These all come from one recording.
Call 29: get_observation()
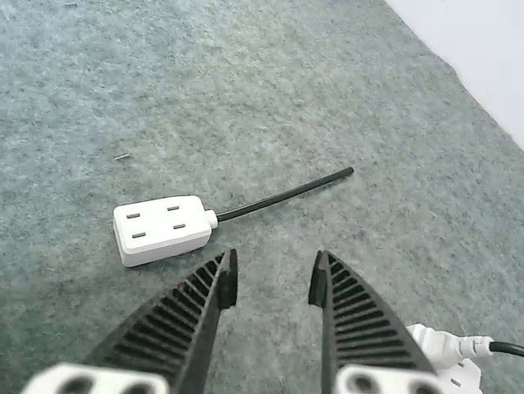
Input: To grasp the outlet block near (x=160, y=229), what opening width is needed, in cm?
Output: Around 3.3 centimeters.
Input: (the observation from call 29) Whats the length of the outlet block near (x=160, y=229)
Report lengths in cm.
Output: Around 5.8 centimeters.
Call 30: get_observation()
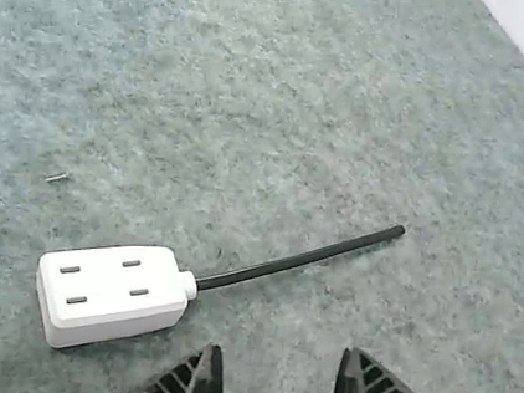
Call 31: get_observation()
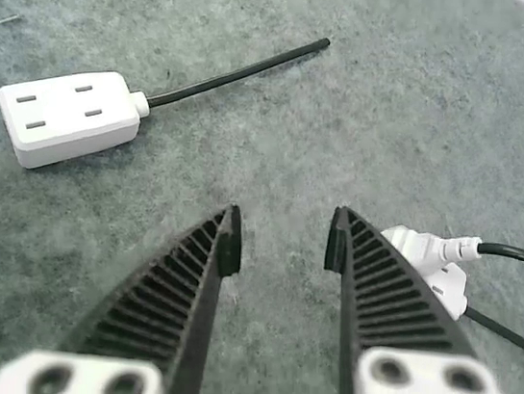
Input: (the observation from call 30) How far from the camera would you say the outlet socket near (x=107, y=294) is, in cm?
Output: Around 19.9 centimeters.
